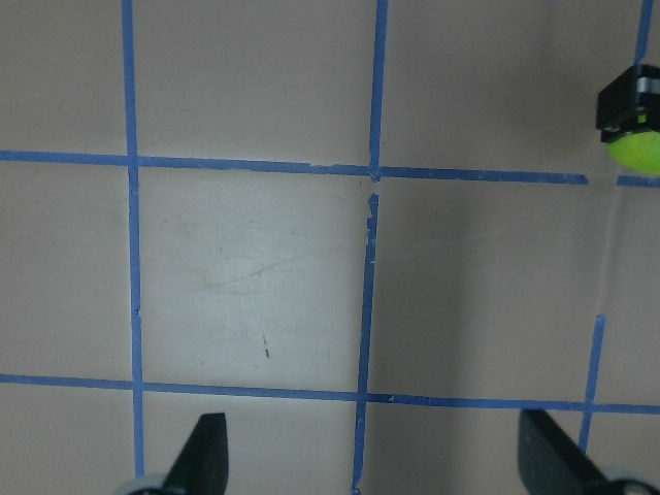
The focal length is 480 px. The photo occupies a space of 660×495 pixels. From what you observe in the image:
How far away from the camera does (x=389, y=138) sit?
1.521 ft

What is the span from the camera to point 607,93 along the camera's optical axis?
37.1cm

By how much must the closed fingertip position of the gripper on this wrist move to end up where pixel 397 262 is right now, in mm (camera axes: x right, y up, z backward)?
(53, 44, -325)

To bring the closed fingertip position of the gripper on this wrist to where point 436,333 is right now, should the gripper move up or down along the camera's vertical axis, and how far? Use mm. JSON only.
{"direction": "down", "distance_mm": 30}

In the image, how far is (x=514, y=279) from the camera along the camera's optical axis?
0.48 m

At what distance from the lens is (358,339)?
0.50 meters

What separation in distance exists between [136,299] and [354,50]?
0.33 meters

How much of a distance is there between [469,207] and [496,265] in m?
0.07

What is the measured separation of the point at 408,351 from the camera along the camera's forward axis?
1.644 ft

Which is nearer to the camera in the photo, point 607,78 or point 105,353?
point 607,78

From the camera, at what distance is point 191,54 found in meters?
0.45

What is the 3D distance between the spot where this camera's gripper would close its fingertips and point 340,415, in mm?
375

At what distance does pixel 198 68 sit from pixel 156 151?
0.294 feet

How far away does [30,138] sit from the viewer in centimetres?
47.2

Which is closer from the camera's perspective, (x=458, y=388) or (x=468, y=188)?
(x=468, y=188)

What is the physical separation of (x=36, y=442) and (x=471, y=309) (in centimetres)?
49.8

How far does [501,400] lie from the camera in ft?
1.67

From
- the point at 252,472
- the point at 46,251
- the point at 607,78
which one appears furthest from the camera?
the point at 252,472

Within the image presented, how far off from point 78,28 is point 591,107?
0.49 meters

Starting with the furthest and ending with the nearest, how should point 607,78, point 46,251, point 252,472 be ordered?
point 252,472, point 46,251, point 607,78

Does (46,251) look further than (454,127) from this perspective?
Yes

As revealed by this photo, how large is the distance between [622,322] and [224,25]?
0.49 m

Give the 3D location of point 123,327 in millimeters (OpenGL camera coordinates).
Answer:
(-221, -82, -504)

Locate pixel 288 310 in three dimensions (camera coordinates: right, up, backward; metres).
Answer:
(-0.046, -0.064, -0.497)

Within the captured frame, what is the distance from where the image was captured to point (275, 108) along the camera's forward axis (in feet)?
1.51

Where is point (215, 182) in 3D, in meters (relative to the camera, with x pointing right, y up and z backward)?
(-0.117, 0.067, -0.475)

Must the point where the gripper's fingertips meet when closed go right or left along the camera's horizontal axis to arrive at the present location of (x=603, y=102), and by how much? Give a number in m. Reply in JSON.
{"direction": "right", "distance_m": 0.201}
